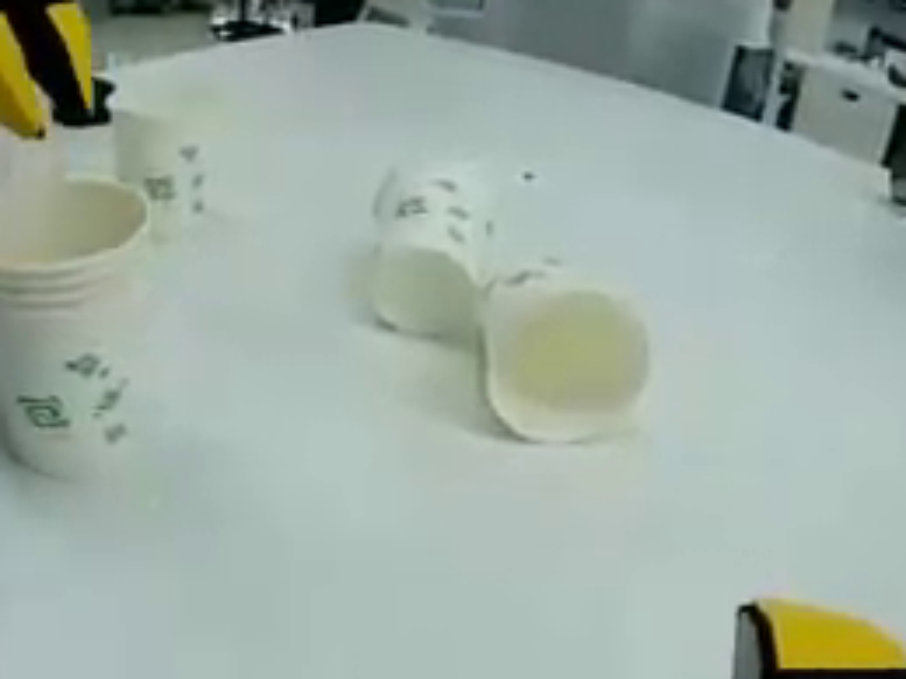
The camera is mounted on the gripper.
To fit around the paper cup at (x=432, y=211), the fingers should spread 2.1 in.
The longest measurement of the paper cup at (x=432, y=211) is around 3.5 in.
